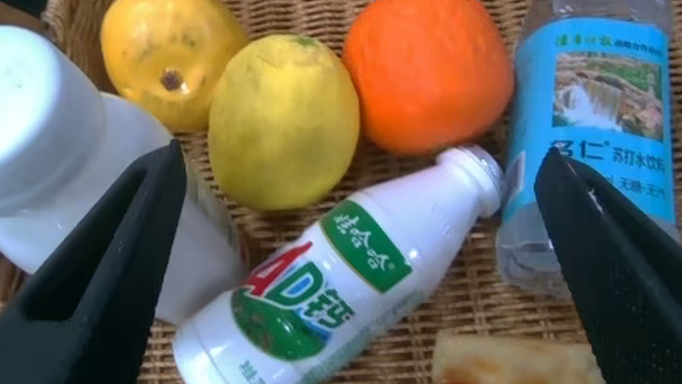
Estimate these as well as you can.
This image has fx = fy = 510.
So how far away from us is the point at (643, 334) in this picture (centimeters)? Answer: 9 centimetres
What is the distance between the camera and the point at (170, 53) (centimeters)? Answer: 22 centimetres
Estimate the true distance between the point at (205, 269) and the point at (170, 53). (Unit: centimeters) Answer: 10 centimetres
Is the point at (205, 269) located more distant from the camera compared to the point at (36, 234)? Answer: Yes
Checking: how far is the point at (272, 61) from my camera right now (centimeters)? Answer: 19 centimetres
